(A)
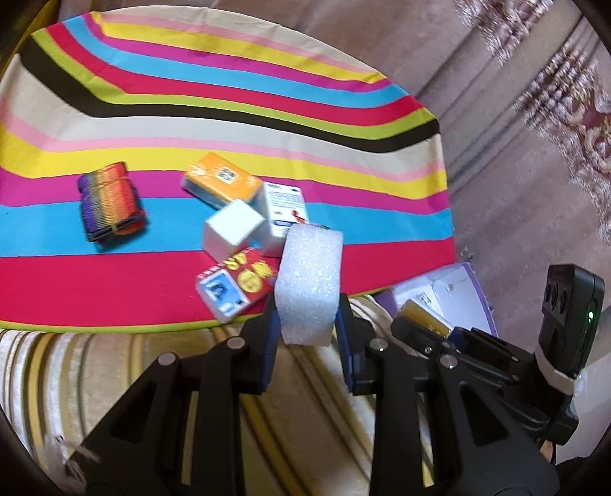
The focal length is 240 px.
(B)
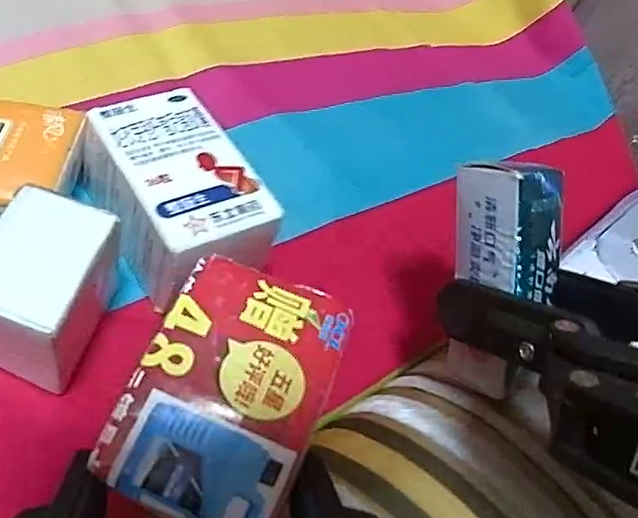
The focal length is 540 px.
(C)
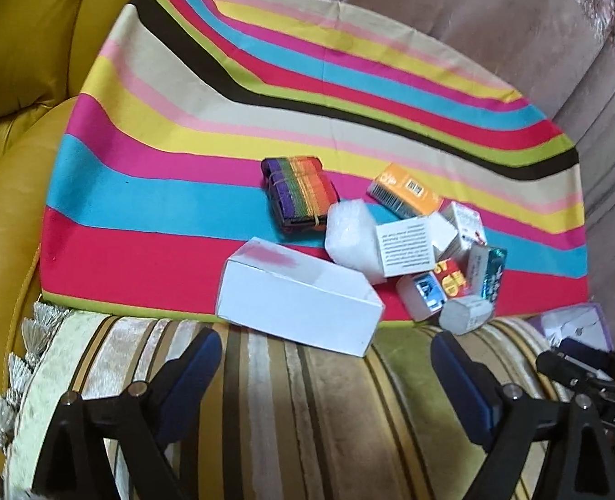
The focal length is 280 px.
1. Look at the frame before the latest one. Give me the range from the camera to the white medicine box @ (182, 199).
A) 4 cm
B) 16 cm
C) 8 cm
B
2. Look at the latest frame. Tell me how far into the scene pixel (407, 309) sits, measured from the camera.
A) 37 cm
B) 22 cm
B
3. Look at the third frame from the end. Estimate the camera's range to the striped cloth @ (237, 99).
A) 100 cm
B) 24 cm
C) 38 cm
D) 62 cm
C
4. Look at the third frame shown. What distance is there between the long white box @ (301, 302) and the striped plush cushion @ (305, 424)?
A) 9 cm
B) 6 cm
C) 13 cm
B
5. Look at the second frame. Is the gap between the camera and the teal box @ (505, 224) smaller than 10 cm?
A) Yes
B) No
B
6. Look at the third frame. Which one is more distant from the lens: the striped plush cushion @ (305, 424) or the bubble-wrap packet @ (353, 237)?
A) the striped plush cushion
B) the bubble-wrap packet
B
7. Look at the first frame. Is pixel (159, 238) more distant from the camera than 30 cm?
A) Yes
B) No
B
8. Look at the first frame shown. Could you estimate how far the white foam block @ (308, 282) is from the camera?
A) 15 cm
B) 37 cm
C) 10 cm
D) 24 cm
C
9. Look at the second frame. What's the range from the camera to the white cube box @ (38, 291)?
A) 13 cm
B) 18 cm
A
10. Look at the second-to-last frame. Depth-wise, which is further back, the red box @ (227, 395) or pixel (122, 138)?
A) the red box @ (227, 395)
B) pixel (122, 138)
B
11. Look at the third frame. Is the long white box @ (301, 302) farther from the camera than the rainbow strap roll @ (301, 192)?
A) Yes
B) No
B
